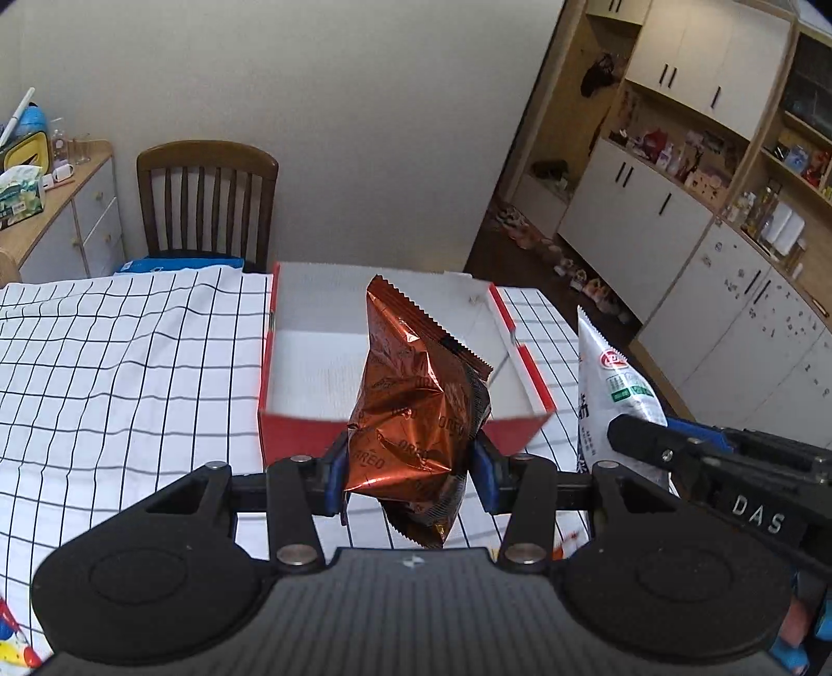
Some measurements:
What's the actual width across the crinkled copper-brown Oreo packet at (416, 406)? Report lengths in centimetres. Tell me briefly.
The crinkled copper-brown Oreo packet at (416, 406): about 4.5 centimeters.
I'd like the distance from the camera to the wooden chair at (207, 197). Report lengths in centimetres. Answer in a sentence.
It's about 97.0 centimeters away.
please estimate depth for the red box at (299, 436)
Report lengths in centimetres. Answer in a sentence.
I'd say 30.4 centimeters.
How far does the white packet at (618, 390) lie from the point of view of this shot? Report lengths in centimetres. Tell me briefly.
16.6 centimeters, roughly.
